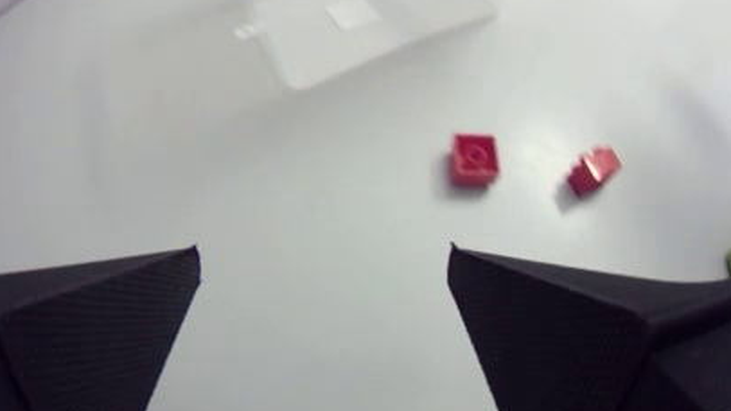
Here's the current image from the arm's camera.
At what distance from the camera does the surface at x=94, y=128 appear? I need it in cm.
approximately 31.7 cm
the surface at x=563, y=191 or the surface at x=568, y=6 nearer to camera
the surface at x=563, y=191
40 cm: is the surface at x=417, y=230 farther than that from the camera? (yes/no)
no
